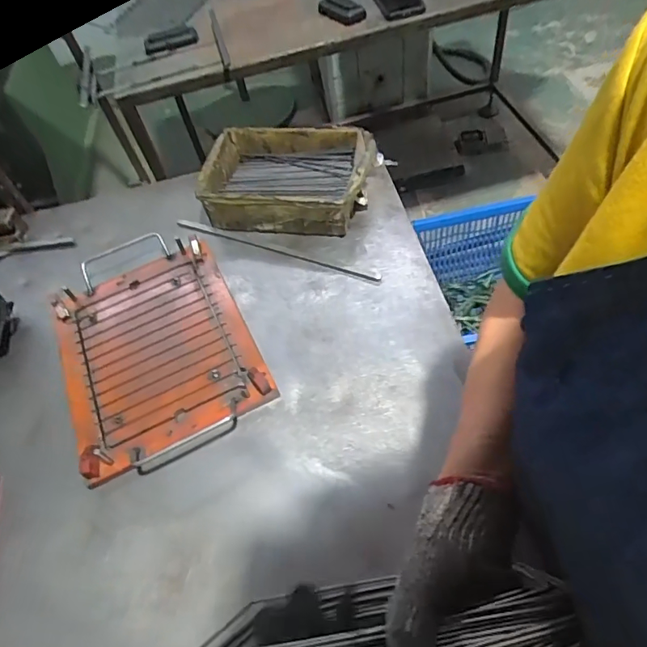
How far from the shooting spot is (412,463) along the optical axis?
555 mm

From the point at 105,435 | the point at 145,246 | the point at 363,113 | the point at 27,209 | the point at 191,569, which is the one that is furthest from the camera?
the point at 363,113

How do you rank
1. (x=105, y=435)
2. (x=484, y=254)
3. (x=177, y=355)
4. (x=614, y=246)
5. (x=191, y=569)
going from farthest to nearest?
1. (x=484, y=254)
2. (x=177, y=355)
3. (x=105, y=435)
4. (x=191, y=569)
5. (x=614, y=246)

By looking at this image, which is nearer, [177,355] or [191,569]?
[191,569]

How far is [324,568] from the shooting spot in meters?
0.509

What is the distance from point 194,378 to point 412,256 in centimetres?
35.9

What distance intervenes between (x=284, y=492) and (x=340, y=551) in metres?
0.088

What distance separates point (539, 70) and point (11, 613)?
2548 millimetres

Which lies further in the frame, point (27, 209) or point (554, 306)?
point (27, 209)

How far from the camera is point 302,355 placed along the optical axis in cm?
65.4

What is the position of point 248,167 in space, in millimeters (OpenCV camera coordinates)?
(-131, -273, 868)

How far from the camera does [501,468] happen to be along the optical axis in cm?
34.4

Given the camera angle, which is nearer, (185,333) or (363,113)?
(185,333)

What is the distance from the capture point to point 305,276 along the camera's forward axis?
737 mm

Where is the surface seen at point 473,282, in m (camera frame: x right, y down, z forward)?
(0.457, -0.125, 1.507)

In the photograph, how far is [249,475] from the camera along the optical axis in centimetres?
57.4

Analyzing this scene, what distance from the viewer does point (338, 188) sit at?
0.772 metres

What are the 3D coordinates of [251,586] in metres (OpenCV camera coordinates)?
(-0.074, 0.270, 0.507)

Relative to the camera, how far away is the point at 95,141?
2.353 metres

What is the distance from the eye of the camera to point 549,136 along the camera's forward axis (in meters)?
1.984

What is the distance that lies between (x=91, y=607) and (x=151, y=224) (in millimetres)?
578

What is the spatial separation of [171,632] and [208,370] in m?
0.293

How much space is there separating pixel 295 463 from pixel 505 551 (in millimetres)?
296
